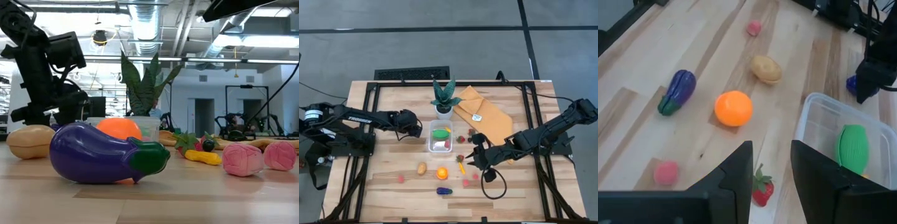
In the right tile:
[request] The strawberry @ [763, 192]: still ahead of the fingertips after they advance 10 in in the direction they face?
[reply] No
